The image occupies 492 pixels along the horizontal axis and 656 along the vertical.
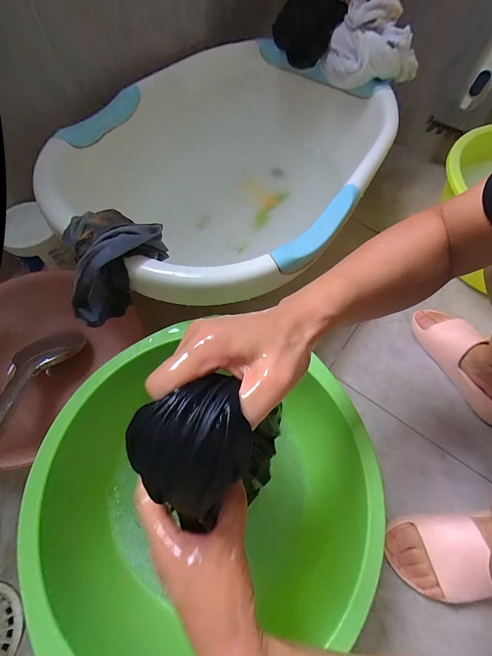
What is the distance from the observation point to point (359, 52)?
590 mm

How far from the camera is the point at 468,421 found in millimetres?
544

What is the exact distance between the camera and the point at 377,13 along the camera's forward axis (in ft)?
1.89

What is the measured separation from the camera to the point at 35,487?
319 millimetres

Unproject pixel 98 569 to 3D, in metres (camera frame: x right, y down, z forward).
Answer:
(-0.157, 0.256, 0.315)

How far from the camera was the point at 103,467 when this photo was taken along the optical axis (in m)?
0.37

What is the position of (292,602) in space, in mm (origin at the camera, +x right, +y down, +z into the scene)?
(54, 322, 348)

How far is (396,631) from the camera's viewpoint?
0.40 m

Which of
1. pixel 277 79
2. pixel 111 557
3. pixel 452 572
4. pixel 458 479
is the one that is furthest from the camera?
pixel 277 79

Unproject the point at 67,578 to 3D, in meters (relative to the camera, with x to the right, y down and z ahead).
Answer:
(-0.177, 0.247, 0.294)

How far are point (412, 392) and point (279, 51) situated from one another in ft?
2.45

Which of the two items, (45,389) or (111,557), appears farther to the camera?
(45,389)

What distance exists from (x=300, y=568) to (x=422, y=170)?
1073 mm

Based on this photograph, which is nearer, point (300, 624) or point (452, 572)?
point (300, 624)

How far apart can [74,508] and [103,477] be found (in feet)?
0.14

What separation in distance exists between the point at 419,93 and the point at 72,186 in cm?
90.7

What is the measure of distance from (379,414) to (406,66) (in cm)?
73.3

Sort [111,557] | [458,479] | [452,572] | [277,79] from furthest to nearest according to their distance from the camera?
[277,79], [458,479], [452,572], [111,557]

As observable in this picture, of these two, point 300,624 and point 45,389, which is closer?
point 300,624

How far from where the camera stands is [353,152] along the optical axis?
83.5 cm

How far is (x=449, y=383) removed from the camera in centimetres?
56.9

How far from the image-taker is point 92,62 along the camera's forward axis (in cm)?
57.9

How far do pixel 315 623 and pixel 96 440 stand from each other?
1.064 feet
